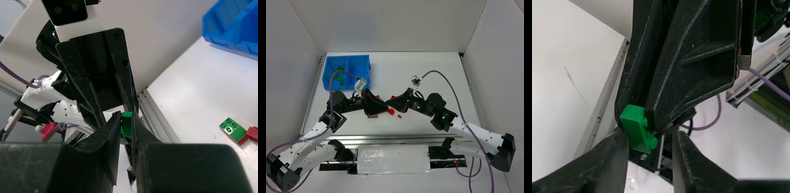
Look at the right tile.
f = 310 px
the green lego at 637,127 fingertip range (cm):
2.2
